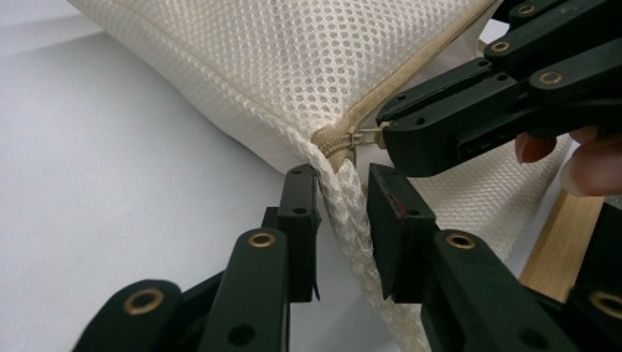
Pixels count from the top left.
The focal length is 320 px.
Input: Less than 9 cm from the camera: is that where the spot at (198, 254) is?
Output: no
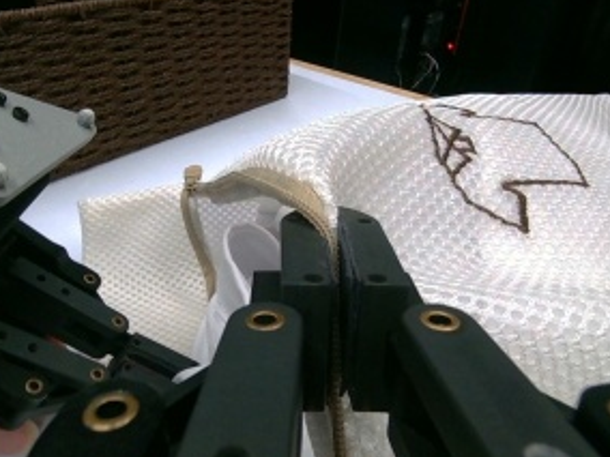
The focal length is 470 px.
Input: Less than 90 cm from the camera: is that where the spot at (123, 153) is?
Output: yes
